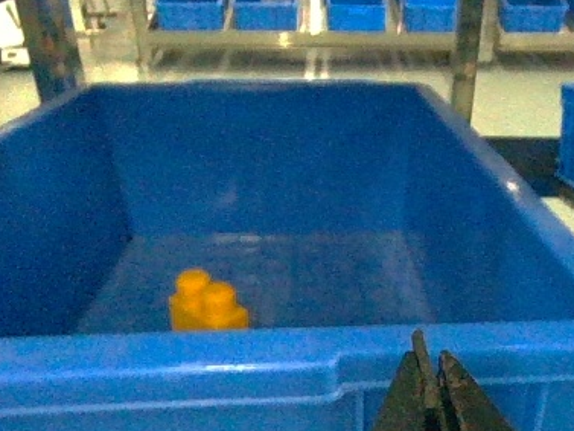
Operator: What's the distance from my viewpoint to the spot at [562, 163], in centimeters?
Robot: Approximately 102.4 cm
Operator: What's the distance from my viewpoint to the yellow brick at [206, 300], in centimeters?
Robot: Approximately 47.0 cm
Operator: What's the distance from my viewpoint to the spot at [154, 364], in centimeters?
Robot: Approximately 19.6 cm
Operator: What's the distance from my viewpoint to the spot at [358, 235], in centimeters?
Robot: Approximately 68.2 cm
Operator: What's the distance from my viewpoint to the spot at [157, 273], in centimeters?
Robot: Approximately 63.5 cm
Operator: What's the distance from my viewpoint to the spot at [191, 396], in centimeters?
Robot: Approximately 19.7 cm
